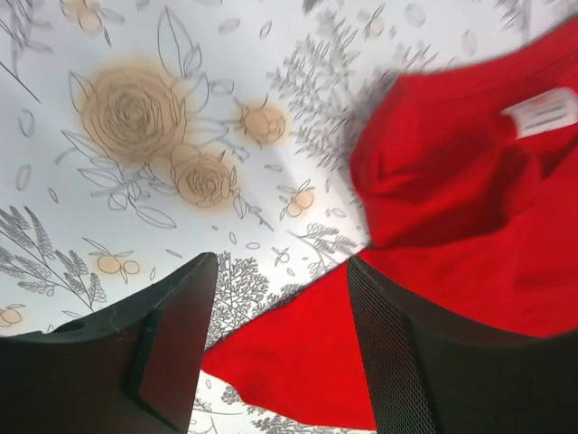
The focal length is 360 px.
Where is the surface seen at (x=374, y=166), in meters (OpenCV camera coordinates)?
(0.042, -0.024, 0.162)

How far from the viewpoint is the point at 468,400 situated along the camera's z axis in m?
0.057

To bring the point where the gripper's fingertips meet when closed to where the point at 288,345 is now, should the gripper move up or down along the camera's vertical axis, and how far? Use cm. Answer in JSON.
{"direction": "down", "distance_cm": 6.1}

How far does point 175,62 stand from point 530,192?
0.163 meters

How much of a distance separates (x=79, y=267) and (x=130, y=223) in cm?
3.7

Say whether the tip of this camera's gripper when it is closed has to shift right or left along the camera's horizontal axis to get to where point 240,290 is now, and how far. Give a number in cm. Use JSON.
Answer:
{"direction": "left", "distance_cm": 2.2}

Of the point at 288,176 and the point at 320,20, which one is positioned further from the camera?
the point at 288,176

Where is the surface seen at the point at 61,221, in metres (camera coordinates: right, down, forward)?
(-0.104, 0.000, 0.166)

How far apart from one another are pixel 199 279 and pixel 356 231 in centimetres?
10.6

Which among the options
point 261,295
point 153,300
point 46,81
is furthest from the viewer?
point 261,295

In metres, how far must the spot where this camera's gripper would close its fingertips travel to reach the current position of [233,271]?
0.055

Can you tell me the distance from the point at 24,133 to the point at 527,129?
22.5 centimetres

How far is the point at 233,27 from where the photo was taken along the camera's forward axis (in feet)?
0.473

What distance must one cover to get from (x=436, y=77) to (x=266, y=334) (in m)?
0.170

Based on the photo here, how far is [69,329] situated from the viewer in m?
0.071

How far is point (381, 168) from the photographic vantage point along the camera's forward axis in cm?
16.5

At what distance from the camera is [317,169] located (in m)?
0.179

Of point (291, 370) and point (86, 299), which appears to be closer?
point (86, 299)

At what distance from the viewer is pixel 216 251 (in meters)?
0.190

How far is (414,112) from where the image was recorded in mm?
157

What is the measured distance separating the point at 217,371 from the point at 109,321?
0.549 ft

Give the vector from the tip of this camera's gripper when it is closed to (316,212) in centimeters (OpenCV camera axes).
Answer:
(2.0, -2.2, 4.1)

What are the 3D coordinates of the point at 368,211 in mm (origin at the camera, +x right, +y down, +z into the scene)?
(44, -5, 181)

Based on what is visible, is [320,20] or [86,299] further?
[86,299]

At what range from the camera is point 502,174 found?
16.1cm

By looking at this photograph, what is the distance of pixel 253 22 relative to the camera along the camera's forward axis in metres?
0.145

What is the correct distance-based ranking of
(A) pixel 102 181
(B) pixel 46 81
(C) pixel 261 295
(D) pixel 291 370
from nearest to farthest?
1. (B) pixel 46 81
2. (A) pixel 102 181
3. (C) pixel 261 295
4. (D) pixel 291 370
